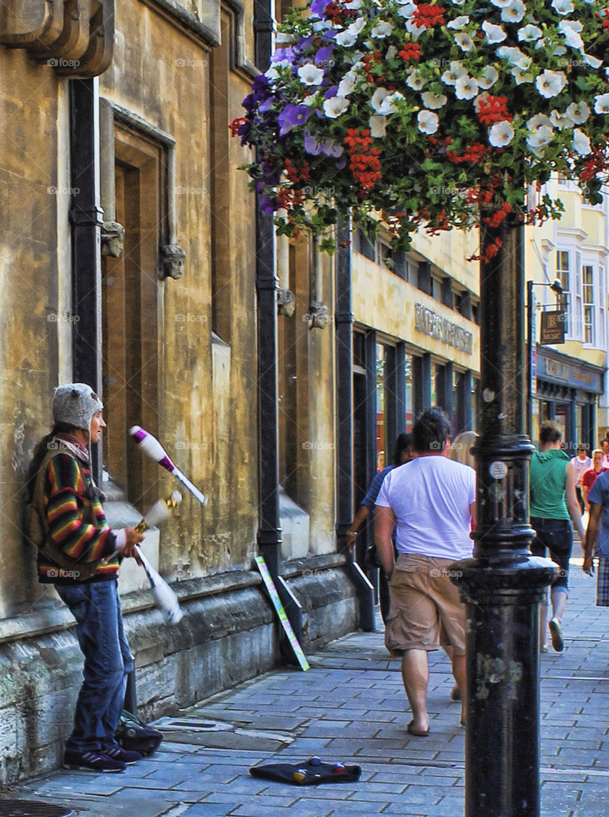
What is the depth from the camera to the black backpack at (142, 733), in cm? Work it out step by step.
Edge pixels: (117, 725), (158, 747)
Physical size across the line of sight ≈ 23.9 cm
Apparent size = √((158 - 117)² + (747 - 725)²) = 47 px
Focal length ≈ 1360 px
Depth = focal length × physical size / apparent size = 1360 × 23.9 / 47 = 691.6 cm
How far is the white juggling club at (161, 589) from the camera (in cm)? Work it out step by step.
Edge pixels: (135, 546), (179, 620)
Physical size across the line of sight ≈ 42.6 cm
Apparent size = √((179 - 135)² + (620 - 546)²) = 86 px
Depth = focal length × physical size / apparent size = 1360 × 42.6 / 86 = 673.7 cm
